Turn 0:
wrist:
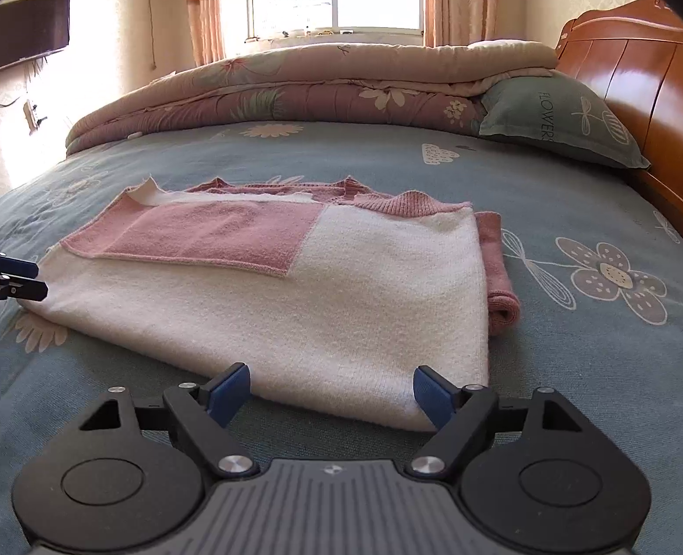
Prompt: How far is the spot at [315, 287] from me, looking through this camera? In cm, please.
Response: approx. 21.8cm

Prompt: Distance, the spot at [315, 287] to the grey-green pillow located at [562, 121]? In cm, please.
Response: approx. 68.3cm

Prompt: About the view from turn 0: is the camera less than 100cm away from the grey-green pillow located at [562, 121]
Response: yes

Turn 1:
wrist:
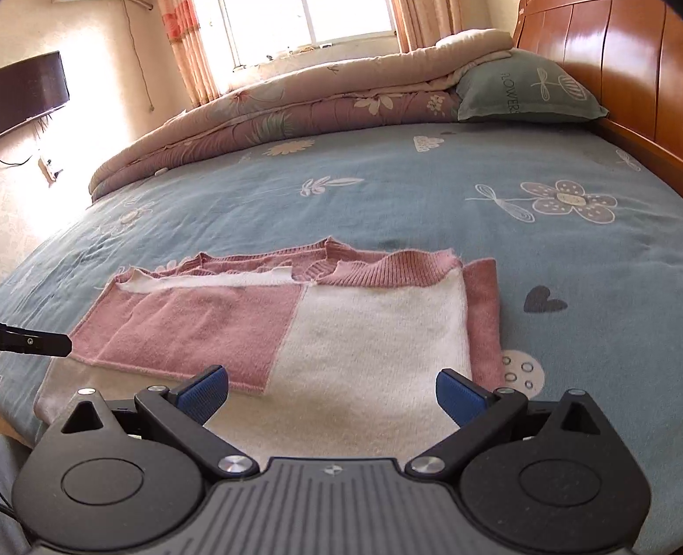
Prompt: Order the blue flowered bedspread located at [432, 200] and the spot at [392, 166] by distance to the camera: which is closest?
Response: the blue flowered bedspread located at [432, 200]

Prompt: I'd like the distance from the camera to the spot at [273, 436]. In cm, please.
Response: approx. 16.9cm

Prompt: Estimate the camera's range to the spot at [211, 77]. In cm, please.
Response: approx. 210.5cm

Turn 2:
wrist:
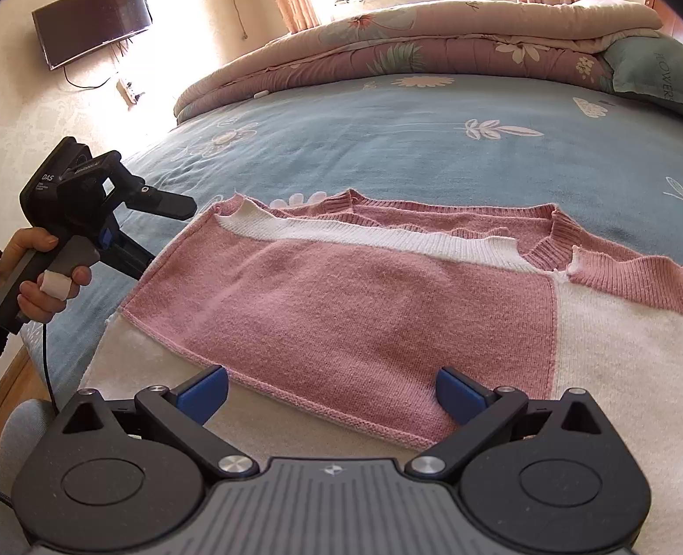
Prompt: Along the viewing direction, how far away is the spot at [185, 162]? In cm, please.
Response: approx. 60.8cm

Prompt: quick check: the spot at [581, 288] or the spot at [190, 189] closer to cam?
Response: the spot at [581, 288]

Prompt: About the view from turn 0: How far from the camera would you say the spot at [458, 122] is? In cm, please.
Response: approx. 69.5cm

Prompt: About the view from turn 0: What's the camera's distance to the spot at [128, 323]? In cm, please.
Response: approx. 19.3cm

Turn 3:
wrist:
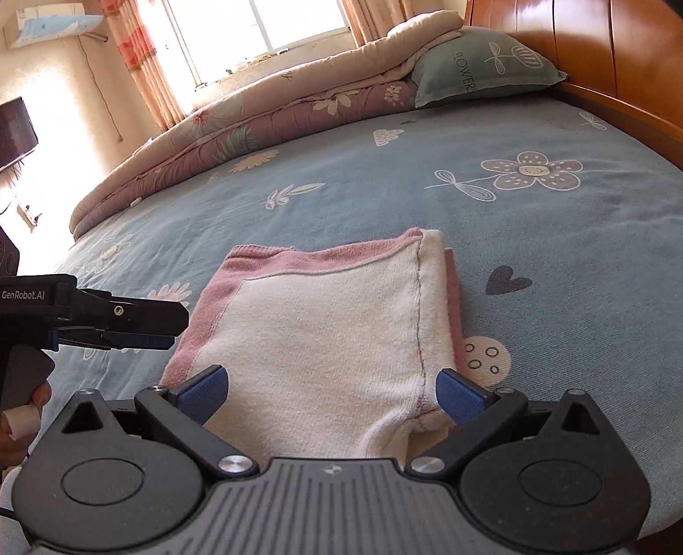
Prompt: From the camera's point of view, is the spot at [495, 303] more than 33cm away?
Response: no

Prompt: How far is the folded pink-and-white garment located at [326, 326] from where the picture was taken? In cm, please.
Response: approx. 22.7cm

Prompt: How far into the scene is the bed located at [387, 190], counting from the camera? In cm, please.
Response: approx. 46.2cm

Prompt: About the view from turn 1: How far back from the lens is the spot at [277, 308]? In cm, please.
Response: approx. 23.7cm

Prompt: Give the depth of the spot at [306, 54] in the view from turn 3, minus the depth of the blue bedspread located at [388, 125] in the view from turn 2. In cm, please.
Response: 160.4cm

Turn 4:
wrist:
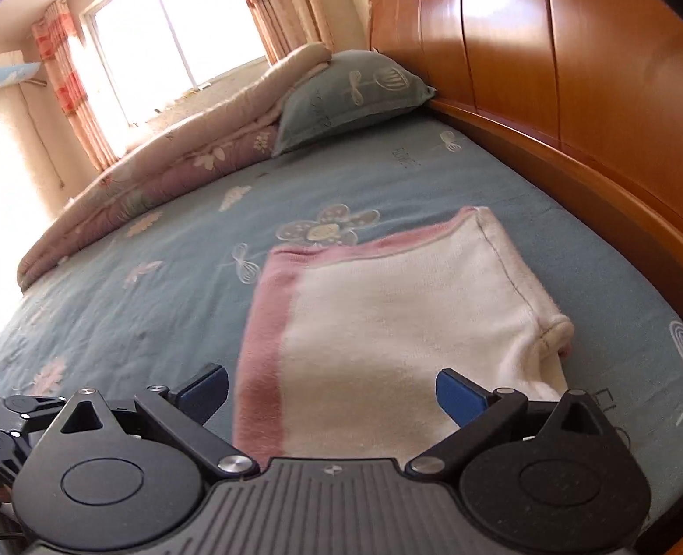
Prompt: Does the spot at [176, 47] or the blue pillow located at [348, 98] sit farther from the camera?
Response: the spot at [176, 47]

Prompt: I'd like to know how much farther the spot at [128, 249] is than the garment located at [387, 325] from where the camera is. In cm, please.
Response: approx. 55.7cm

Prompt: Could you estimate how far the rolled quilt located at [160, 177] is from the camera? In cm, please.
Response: approx. 95.3cm

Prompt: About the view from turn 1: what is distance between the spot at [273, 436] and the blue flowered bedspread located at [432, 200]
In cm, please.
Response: approx. 28.7cm

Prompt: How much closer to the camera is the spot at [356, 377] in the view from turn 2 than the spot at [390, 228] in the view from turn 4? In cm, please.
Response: 25.5cm

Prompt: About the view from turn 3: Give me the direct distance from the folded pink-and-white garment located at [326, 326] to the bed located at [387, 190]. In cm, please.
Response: approx. 29.5cm

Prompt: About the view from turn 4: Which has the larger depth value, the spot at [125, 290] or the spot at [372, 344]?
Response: the spot at [125, 290]

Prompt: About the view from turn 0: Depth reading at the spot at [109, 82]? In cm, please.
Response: approx. 153.1cm

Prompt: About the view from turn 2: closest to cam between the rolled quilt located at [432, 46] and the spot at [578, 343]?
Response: the spot at [578, 343]

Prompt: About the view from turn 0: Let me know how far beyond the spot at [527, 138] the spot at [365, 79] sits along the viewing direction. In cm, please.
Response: approx. 17.7cm

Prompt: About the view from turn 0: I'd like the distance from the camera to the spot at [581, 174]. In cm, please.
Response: approx. 52.8cm

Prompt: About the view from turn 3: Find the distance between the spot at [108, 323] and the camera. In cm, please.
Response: approx. 12.7cm

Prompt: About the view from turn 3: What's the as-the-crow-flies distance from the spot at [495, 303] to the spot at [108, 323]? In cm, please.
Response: approx. 26.4cm

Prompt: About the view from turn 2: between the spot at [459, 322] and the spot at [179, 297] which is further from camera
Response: the spot at [179, 297]

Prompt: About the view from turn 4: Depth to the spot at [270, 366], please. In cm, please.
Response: approx. 18.3cm

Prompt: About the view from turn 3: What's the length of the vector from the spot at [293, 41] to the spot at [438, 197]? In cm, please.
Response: approx. 248.1cm

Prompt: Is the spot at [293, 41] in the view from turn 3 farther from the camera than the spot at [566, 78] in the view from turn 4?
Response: yes

